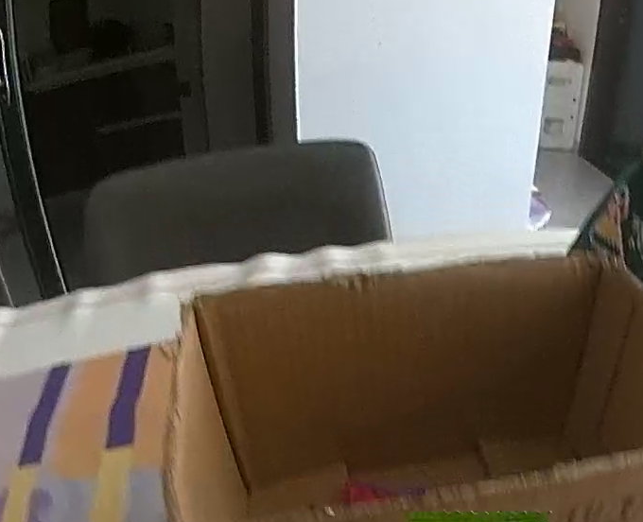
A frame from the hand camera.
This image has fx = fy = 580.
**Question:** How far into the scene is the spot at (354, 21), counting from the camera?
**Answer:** approximately 49.3 inches

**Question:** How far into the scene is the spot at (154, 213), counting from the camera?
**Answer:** approximately 27.0 inches

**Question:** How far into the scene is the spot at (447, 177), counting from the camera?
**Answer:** approximately 56.9 inches

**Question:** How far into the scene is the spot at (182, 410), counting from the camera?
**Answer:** approximately 8.9 inches

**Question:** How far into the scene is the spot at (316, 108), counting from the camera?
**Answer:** approximately 52.7 inches

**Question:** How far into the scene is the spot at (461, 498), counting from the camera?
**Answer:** approximately 6.6 inches

